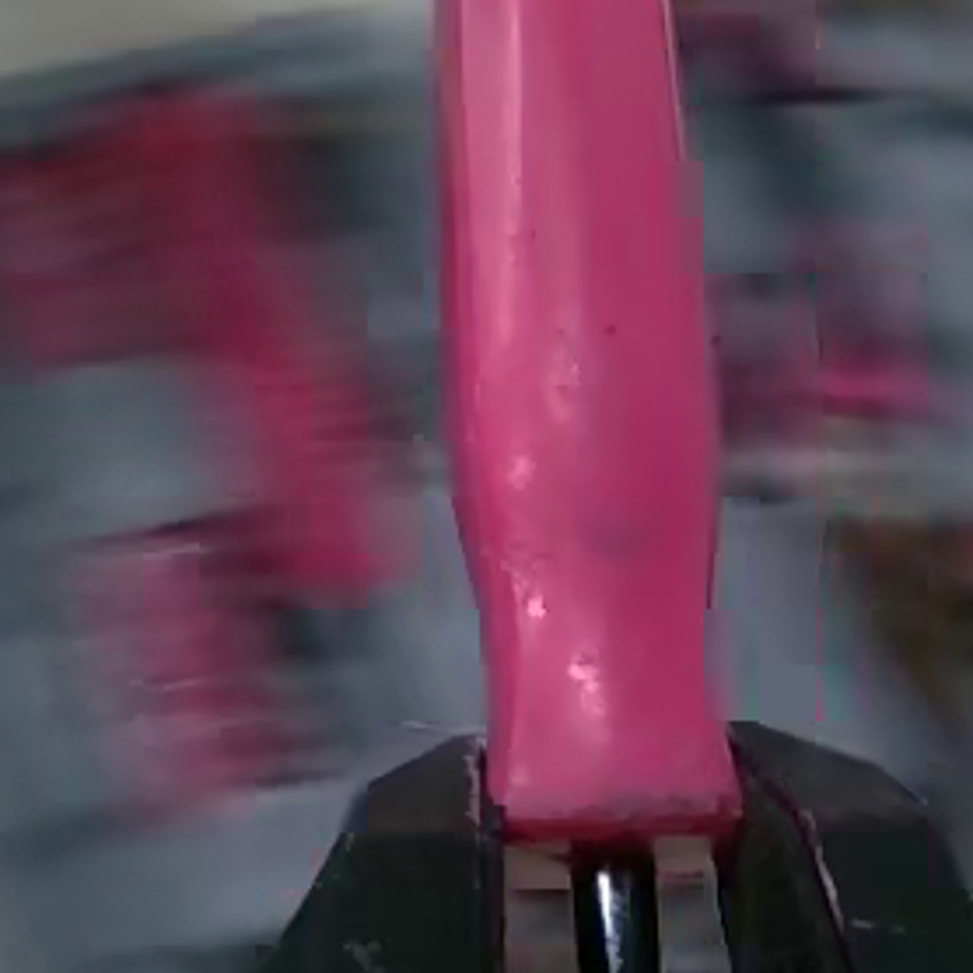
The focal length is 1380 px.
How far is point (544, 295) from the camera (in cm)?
9.8
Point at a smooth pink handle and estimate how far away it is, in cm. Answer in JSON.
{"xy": [586, 418], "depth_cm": 9.5}
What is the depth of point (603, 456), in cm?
9.4
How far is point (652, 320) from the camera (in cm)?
9.8
